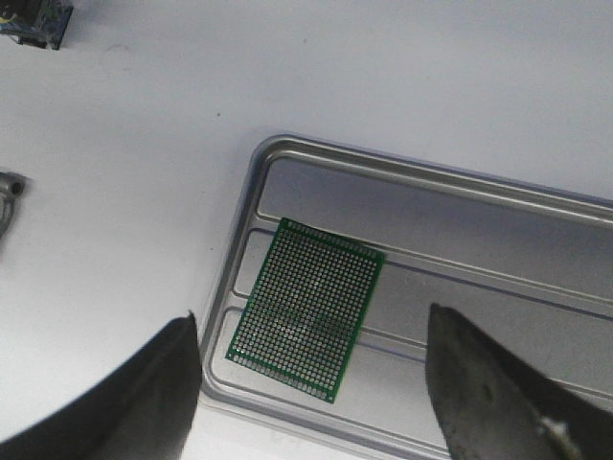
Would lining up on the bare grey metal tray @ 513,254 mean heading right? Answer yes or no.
Yes.
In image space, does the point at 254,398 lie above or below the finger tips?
Below.
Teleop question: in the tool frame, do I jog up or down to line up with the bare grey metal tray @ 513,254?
down
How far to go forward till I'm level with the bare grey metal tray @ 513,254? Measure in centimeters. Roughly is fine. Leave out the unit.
13
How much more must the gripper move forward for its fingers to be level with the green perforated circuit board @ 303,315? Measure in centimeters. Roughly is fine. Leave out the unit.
12
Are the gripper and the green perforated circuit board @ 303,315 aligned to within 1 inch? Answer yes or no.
No.
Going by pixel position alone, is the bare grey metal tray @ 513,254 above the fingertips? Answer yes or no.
Yes.
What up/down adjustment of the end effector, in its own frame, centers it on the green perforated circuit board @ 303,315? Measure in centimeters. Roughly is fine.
6 down
